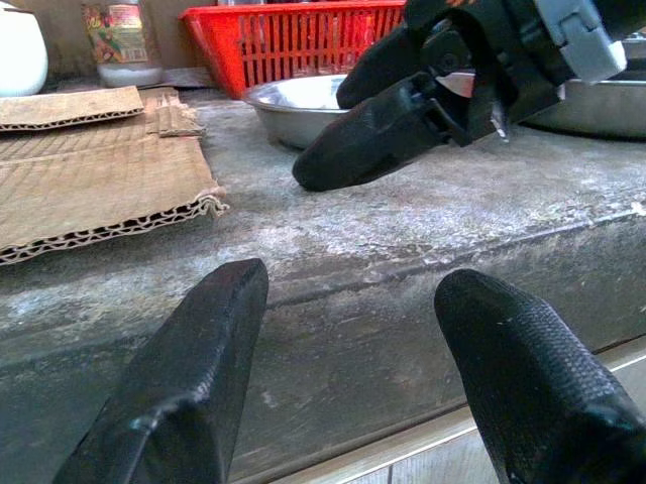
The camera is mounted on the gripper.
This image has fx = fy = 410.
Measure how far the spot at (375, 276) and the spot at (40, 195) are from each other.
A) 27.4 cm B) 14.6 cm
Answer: B
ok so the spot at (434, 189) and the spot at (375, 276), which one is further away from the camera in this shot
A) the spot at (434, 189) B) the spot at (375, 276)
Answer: A
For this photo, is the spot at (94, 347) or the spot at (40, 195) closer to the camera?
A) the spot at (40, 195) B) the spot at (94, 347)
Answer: B
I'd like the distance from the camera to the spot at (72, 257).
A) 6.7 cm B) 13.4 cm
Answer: B
